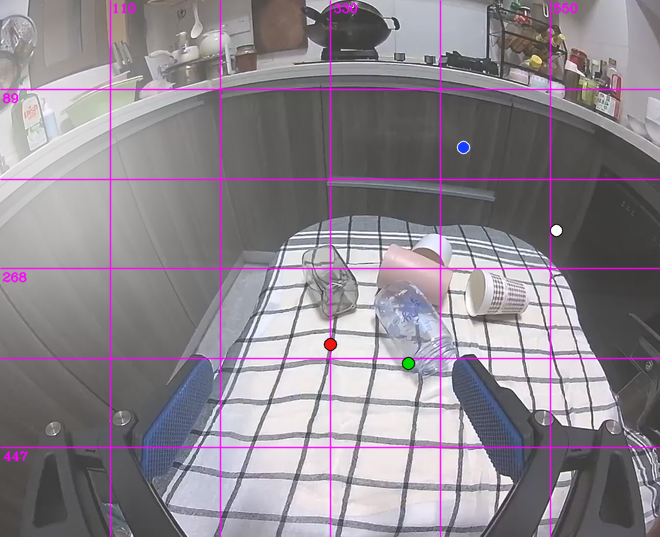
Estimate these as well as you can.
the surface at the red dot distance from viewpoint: 0.392 metres
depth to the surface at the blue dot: 0.795 metres
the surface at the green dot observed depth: 0.341 metres
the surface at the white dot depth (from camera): 0.877 metres
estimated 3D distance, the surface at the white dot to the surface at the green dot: 0.994 metres
